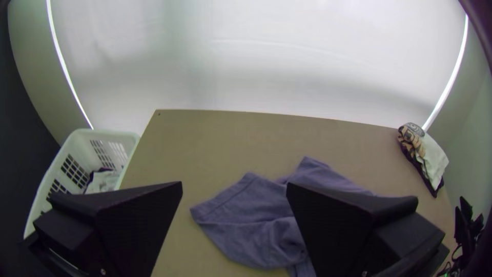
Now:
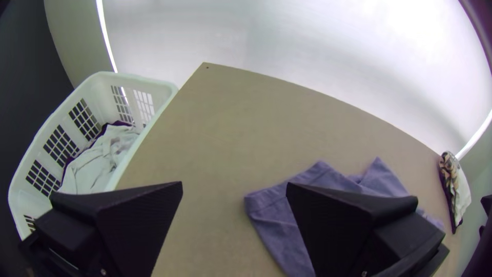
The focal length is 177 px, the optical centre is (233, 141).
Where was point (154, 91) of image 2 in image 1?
[123, 140]
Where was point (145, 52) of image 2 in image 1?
[111, 107]
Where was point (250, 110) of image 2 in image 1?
[192, 144]
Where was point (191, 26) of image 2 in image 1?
[141, 82]
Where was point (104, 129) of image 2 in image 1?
[91, 176]
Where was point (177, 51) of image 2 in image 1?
[135, 103]
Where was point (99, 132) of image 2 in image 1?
[88, 180]
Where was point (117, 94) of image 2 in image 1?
[96, 146]
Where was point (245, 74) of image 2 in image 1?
[188, 113]
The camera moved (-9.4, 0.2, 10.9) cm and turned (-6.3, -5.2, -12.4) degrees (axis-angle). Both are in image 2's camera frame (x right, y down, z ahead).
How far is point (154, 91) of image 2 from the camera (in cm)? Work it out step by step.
Match in image 1: (123, 140)
Lens distortion: too large to triangulate
Depth ≈ 42.2 cm
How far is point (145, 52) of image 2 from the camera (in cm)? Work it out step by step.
Match in image 1: (111, 107)
Lens distortion: too large to triangulate
Depth ≈ 49.0 cm
